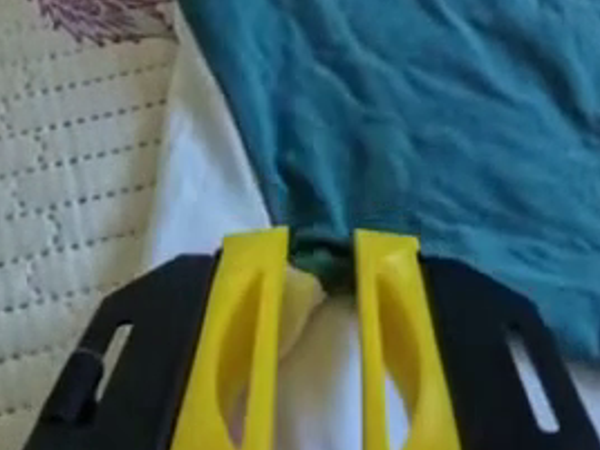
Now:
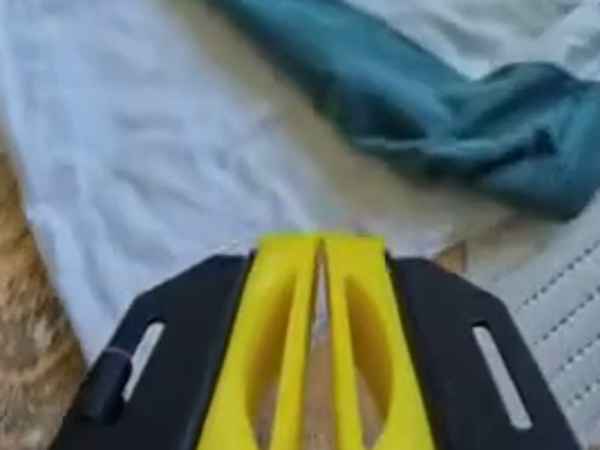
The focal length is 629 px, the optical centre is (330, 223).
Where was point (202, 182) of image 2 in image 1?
out of view
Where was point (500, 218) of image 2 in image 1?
out of view
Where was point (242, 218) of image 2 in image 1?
out of view
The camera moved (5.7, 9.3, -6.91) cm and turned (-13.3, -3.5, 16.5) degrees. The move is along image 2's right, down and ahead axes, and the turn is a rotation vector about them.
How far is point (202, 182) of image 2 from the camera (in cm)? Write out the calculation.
Match in image 1: out of view, so can't triangulate
Depth by eye ≈ 22.1 cm
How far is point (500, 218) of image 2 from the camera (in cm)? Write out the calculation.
Match in image 1: out of view, so can't triangulate
Depth by eye ≈ 22.2 cm
